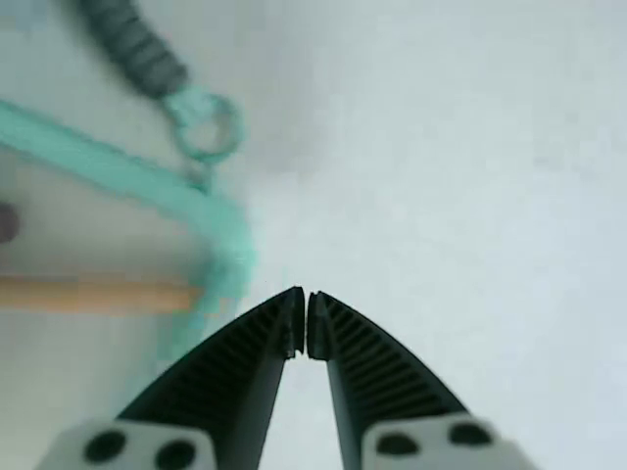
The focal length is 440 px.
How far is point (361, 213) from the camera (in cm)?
18.0
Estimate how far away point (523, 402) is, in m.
0.22
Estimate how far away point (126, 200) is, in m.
0.16
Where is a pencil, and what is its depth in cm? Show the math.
Position in the image: (99, 295)
Endpoints: (99, 313), (100, 281)
Apparent span = √((100 − 99)² + (313 − 281)²) = 32 px
Actual span ≈ 1.2 cm
Depth = focal length × actual span / apparent span = 440 × 1.2 / 32 = 16.5 cm
